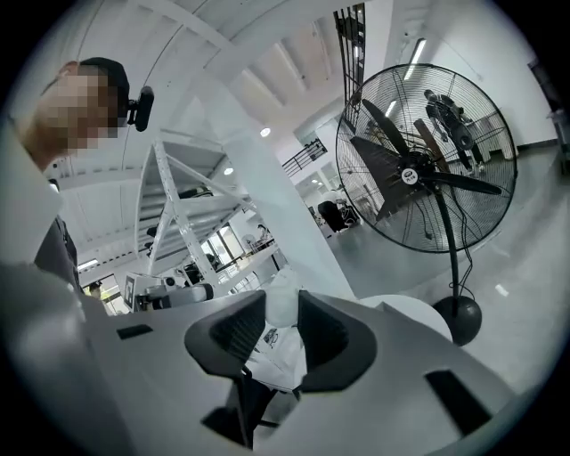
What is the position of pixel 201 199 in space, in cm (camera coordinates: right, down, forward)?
(-41.3, -12.0, 59.7)

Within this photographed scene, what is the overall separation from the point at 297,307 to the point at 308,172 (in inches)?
240.01

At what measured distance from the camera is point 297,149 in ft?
18.793

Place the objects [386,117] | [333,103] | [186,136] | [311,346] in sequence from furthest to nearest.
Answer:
1. [333,103]
2. [186,136]
3. [386,117]
4. [311,346]

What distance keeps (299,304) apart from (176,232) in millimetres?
1003

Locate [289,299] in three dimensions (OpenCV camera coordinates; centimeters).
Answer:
(0.4, 6.0, 9.8)

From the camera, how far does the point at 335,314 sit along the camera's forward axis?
64 millimetres

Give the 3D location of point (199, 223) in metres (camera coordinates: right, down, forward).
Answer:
(-0.630, -0.001, 0.883)

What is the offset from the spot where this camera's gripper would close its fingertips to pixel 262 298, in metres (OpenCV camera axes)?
(-0.011, 0.005, -0.012)

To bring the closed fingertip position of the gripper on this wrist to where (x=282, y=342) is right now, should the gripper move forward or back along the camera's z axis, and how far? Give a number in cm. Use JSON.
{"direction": "forward", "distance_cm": 45.7}

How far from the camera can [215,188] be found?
2.251ft

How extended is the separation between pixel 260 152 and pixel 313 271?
792 mm

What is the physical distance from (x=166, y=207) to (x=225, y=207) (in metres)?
0.474

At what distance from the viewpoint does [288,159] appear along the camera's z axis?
6002mm

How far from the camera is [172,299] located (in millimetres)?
126

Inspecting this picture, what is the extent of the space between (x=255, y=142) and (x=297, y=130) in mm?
5973

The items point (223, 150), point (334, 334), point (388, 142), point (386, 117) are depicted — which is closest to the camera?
point (334, 334)

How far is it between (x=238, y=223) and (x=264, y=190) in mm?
5844

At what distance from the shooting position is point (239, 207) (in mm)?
1045

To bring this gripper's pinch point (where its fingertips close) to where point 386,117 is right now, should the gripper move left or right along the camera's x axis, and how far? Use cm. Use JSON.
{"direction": "right", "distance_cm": 38.5}

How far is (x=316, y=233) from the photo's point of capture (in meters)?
0.854

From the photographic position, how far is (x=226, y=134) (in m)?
0.787

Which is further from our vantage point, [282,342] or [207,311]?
[282,342]

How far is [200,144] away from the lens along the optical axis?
0.758 meters

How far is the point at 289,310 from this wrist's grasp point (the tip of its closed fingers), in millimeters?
22

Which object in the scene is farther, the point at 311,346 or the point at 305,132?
the point at 305,132

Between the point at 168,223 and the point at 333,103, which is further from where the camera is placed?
the point at 333,103
